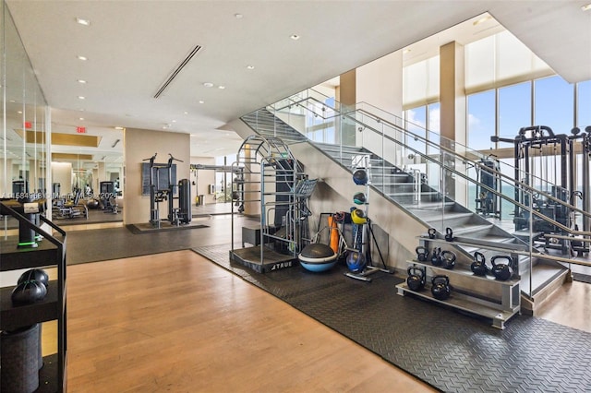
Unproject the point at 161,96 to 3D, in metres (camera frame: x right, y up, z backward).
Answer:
(-3.04, 2.27, -6.68)

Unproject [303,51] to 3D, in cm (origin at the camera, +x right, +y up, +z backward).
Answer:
(12, 220, -447)

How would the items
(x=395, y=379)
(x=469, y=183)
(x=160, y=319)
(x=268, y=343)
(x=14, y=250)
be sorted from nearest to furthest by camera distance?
(x=14, y=250)
(x=395, y=379)
(x=268, y=343)
(x=160, y=319)
(x=469, y=183)

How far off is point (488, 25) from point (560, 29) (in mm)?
6702

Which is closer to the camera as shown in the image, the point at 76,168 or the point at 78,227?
the point at 78,227

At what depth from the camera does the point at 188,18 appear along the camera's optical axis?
356cm

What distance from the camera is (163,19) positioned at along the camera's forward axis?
11.7 feet

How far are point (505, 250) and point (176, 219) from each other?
9.02 m

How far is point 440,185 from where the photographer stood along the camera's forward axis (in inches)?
197

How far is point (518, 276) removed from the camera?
11.1 ft

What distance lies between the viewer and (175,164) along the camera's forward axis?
11297mm

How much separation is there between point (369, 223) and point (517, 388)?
3152mm

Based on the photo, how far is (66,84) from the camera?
586 centimetres

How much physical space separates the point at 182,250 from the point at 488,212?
6051 millimetres

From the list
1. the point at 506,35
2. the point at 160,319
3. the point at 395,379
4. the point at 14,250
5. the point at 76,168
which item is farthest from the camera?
the point at 76,168

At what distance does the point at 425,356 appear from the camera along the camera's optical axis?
2.53m

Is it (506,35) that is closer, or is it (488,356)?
(488,356)

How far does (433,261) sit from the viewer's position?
12.6 ft

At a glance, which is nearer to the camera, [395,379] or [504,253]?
[395,379]

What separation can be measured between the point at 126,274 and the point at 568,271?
22.5 ft

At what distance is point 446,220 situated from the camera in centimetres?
464

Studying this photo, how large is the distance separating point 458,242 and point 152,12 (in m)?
4.71

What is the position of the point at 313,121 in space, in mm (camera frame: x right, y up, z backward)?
(417, 1744, -6840)
